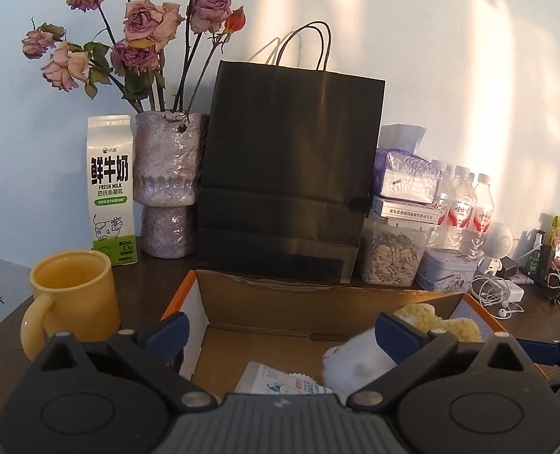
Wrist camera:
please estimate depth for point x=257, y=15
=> Its depth is about 44.5 cm.
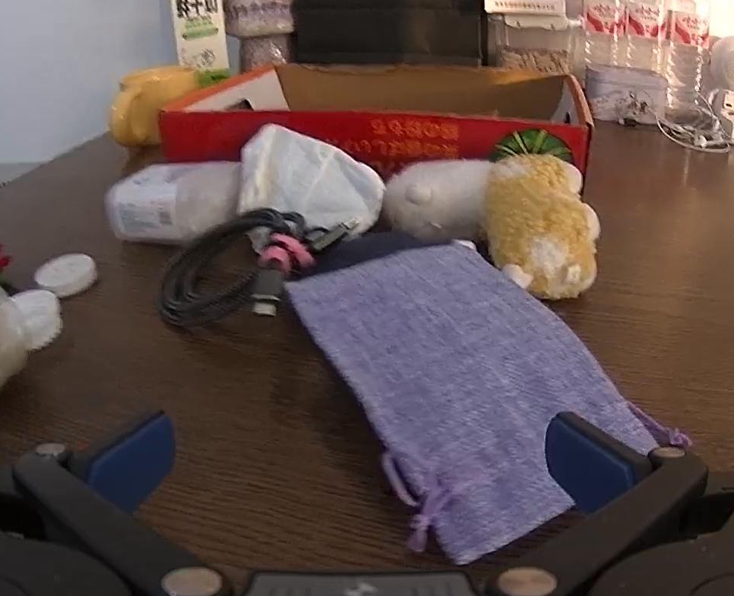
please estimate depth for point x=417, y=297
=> Its depth is about 24.1 cm.
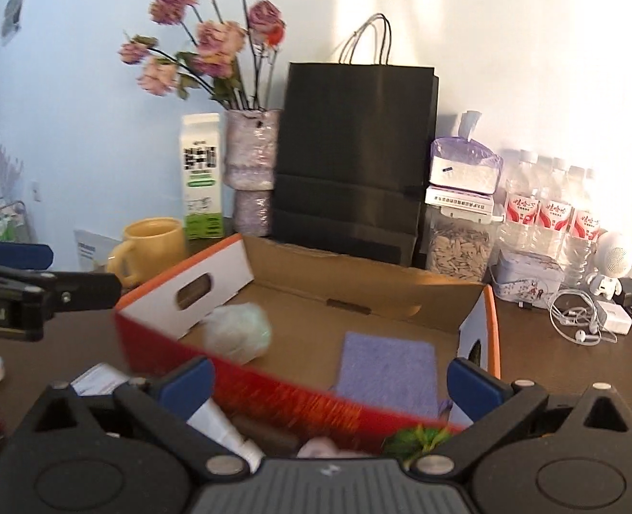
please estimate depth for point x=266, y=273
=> Its depth is about 48.7 cm.
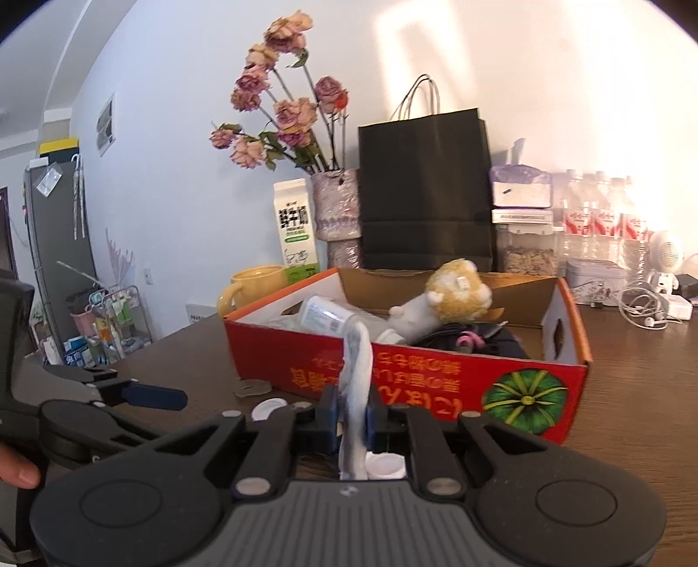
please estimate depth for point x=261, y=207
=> Its depth is about 91.1 cm.
